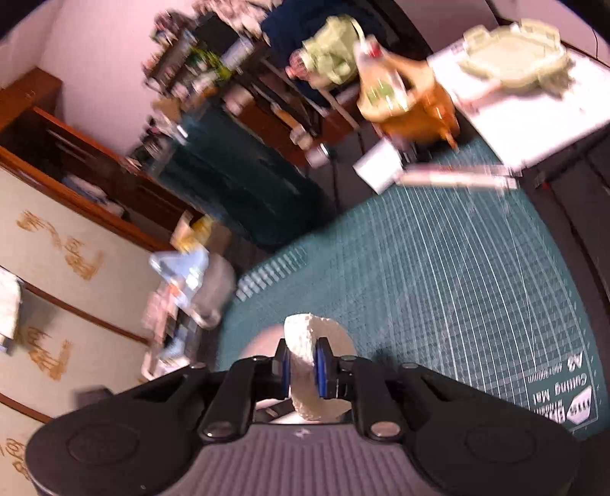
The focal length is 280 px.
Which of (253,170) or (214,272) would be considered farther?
(214,272)

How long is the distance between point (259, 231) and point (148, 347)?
63.39 inches

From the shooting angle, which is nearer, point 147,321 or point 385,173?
point 385,173

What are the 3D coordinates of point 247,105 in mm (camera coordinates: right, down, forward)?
(-377, -1199, 1659)

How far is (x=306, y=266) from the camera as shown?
0.366m

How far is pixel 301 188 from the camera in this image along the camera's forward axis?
15.18 inches

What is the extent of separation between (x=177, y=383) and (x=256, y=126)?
6.833 feet

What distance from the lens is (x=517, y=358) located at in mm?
148

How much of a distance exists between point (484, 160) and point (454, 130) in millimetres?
45

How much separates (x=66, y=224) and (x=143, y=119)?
3.682 ft

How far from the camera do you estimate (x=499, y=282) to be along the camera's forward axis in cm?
18.1

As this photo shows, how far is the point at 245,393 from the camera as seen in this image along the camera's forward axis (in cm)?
7.3

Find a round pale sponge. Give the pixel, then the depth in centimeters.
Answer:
(309, 368), 12.3 centimeters

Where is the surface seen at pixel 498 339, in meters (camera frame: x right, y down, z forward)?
(0.140, 0.043, 0.165)

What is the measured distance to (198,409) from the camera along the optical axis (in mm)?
72

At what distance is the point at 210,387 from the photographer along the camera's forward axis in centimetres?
8.4

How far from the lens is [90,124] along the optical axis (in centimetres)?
180.3
